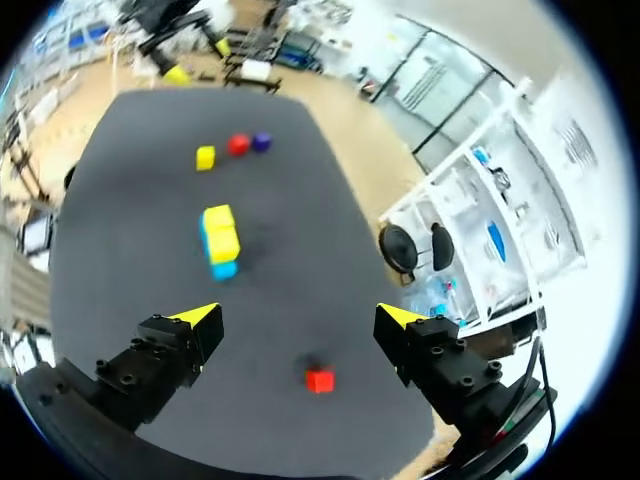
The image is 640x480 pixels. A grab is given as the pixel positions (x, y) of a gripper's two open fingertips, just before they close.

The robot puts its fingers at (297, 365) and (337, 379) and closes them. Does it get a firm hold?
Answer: Yes

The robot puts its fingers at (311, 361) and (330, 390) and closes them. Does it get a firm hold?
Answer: Yes

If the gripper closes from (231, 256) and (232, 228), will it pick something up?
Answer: No

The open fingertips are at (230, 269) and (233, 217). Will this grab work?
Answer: Yes

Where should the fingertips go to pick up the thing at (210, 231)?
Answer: [[198, 243], [238, 237]]

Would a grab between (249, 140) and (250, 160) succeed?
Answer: No

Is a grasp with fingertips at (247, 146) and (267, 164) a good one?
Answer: No

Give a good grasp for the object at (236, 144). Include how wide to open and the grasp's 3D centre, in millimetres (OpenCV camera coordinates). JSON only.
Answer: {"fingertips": [[225, 151], [249, 146]], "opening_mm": 62, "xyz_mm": [-150, -186, 429]}

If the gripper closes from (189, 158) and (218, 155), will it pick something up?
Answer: Yes

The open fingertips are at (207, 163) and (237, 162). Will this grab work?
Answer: No

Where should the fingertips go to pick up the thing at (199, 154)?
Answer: [[192, 162], [217, 160]]

